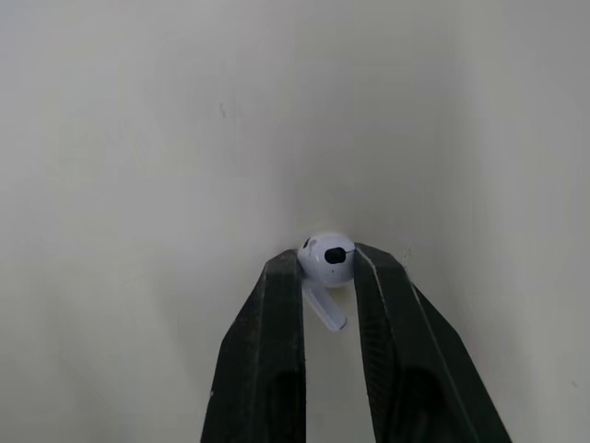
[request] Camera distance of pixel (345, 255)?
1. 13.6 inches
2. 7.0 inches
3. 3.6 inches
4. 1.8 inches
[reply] 3. 3.6 inches
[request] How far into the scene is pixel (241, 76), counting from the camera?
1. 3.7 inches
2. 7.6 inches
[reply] 1. 3.7 inches
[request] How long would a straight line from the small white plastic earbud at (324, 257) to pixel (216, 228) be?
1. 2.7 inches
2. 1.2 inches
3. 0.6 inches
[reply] 2. 1.2 inches
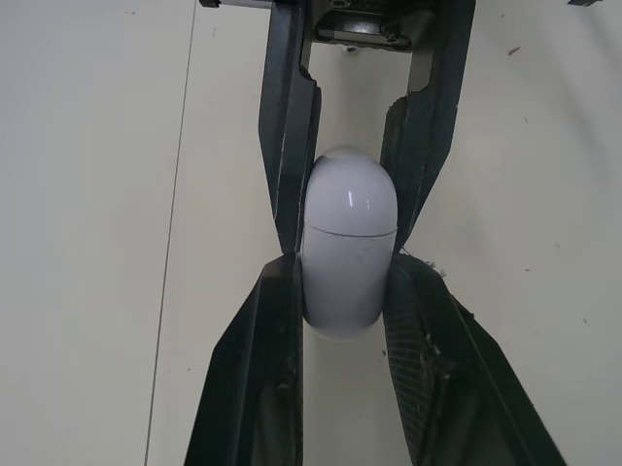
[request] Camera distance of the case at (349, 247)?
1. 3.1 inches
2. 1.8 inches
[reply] 1. 3.1 inches
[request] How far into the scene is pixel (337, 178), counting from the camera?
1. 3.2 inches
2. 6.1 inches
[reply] 1. 3.2 inches
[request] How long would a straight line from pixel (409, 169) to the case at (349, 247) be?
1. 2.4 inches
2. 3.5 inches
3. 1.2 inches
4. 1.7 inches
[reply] 3. 1.2 inches
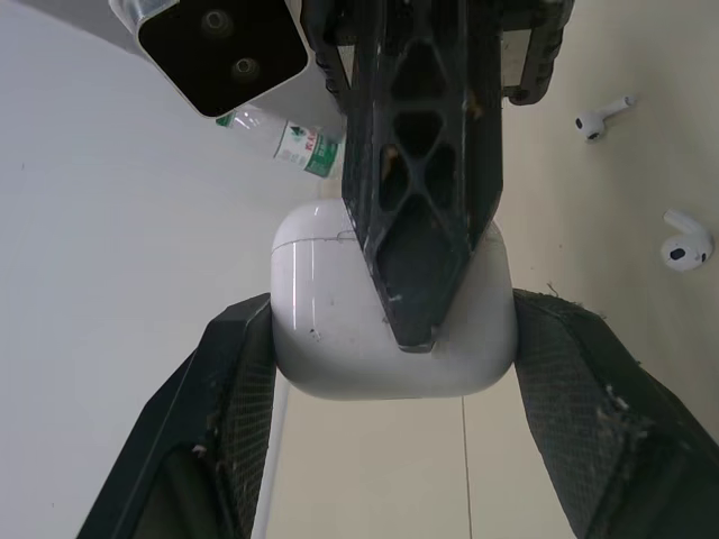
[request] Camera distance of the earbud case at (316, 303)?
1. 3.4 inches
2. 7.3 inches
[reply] 1. 3.4 inches
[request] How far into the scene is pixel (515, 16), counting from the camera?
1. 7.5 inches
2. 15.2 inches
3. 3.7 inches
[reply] 3. 3.7 inches
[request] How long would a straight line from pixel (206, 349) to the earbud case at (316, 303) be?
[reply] 0.9 inches
